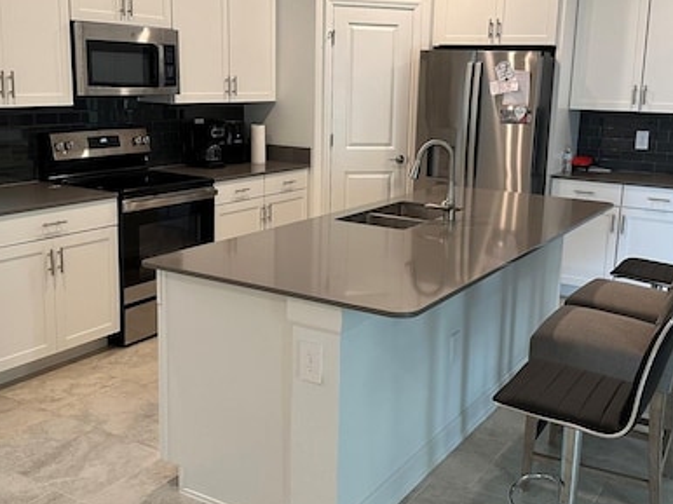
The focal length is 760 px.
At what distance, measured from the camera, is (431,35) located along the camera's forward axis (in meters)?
5.36

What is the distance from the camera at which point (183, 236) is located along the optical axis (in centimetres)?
450

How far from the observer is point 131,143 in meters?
4.74

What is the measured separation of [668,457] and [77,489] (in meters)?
2.27

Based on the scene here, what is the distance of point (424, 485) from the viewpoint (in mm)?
2959

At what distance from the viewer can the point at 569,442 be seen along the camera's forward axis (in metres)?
2.28

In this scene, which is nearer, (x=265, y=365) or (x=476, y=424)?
(x=265, y=365)

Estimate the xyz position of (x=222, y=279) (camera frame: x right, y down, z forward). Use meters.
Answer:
(-0.36, 0.09, 2.43)

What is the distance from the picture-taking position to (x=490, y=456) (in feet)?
10.5

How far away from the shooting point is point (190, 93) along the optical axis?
4.79 m

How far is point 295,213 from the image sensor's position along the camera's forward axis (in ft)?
17.5

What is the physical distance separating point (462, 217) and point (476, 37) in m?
2.22

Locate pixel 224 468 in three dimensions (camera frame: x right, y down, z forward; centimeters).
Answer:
(-40, 76, 276)

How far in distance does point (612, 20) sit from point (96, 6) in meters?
3.28

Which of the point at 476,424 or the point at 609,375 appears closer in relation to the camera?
the point at 609,375

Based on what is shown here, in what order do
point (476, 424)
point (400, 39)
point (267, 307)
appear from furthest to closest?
point (400, 39), point (476, 424), point (267, 307)

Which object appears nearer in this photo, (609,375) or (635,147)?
(609,375)

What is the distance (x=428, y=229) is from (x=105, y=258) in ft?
5.91

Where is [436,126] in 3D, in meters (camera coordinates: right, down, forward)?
(0.69, -0.86, 5.19)

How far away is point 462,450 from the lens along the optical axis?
10.6ft

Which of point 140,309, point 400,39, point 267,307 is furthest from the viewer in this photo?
point 400,39

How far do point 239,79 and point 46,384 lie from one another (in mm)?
2344

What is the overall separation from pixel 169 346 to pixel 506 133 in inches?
119
